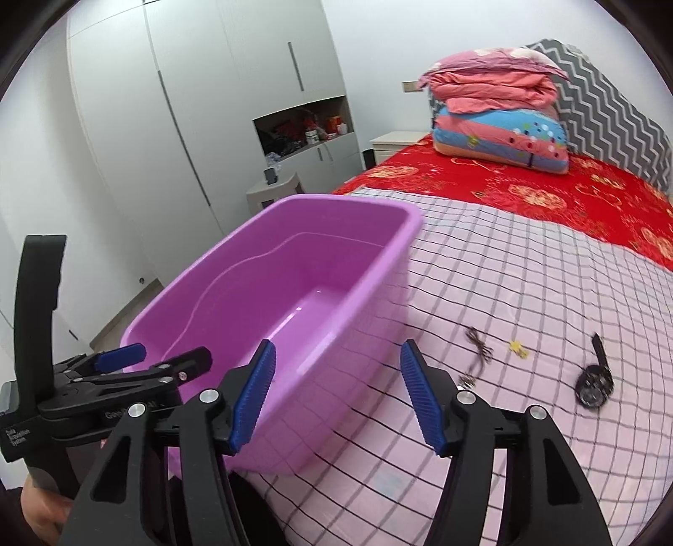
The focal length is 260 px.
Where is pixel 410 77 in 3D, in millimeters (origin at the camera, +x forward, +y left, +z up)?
(1468, -560, 1628)

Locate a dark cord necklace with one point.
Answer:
(483, 350)

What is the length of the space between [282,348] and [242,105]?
1.656 metres

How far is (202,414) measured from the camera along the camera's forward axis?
2.68 inches

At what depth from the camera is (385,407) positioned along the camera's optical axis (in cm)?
30.4

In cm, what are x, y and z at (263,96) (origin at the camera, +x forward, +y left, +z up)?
(137.6, 52.1, 131.2)

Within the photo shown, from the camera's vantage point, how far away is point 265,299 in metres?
0.426

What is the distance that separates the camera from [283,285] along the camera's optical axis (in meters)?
0.447

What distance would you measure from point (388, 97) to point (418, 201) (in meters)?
1.689

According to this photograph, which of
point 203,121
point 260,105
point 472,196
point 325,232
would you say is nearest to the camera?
point 325,232

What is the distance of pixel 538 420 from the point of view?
6.0 cm

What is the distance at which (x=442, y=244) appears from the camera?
0.528 metres

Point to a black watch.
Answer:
(593,380)

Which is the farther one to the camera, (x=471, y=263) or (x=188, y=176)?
(x=188, y=176)

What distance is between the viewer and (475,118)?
78.3 centimetres

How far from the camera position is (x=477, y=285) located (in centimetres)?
42.1

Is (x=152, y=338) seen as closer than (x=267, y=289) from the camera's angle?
Yes

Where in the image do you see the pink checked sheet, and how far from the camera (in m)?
(526, 277), 0.405 m

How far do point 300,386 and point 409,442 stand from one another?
0.193 meters

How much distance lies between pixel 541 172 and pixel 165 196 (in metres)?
1.910

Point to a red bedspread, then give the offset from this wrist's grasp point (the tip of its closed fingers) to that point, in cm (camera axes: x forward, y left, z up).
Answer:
[547, 190], offset (52.9, -75.4, 38.6)
